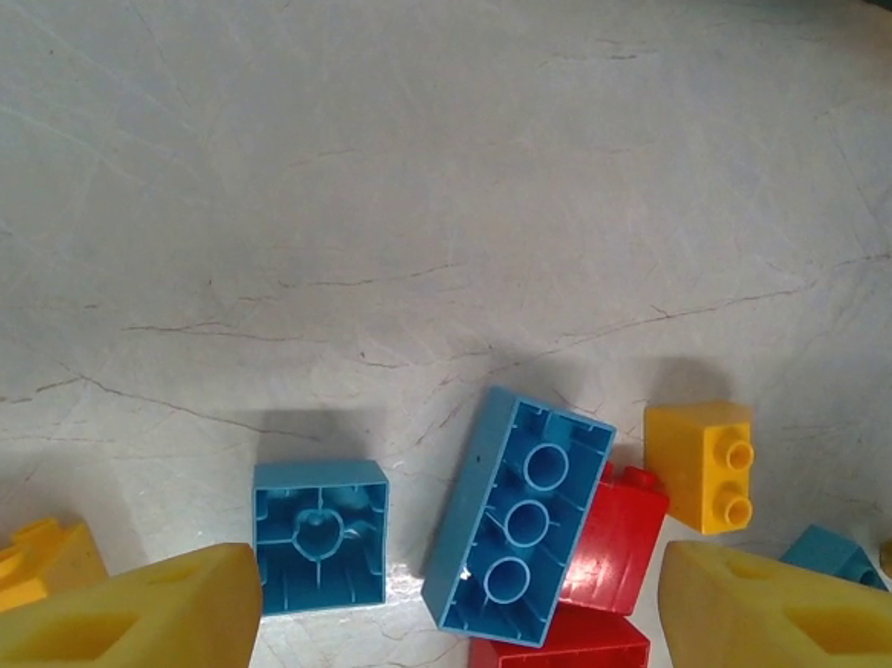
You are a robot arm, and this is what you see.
Input: How far does the arm still need to advance before the fingertips are even with the upturned blue square lego located at (x=319, y=535)?
Output: 0.050 metres
Input: Determine whether the gripper is lined up with the upturned blue square lego located at (x=319, y=535) to a tolerance of 0.03 metres. Yes or no?
Output: No
